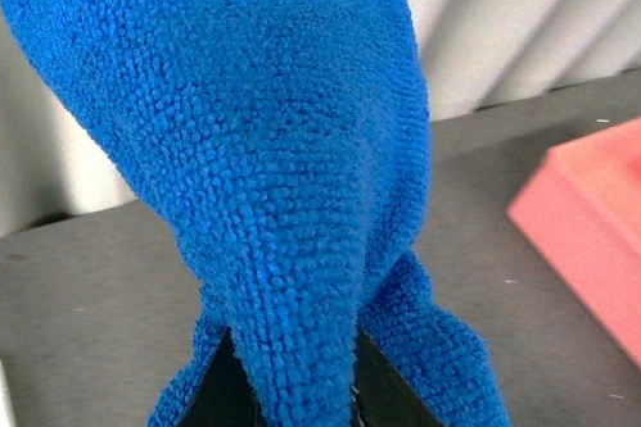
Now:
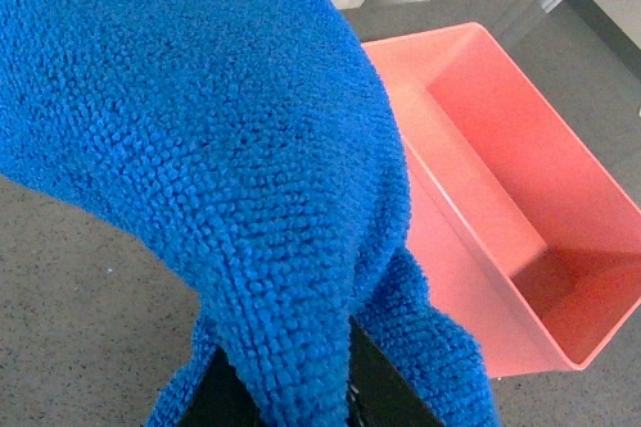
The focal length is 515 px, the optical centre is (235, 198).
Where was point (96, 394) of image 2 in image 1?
out of view
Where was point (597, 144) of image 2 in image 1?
out of view
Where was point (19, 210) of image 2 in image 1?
hidden
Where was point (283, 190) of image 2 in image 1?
moved
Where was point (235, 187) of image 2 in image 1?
moved
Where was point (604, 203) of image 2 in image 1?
out of view
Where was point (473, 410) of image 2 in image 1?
on the gripper
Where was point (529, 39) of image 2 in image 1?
out of view
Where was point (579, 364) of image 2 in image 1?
out of view
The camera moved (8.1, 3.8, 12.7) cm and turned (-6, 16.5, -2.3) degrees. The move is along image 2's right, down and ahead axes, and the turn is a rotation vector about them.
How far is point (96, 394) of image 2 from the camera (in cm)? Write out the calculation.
Match in image 1: out of view, so can't triangulate
Depth ≈ 34.9 cm
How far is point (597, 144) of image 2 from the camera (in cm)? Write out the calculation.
Match in image 1: out of view, so can't triangulate
Depth ≈ 81.7 cm
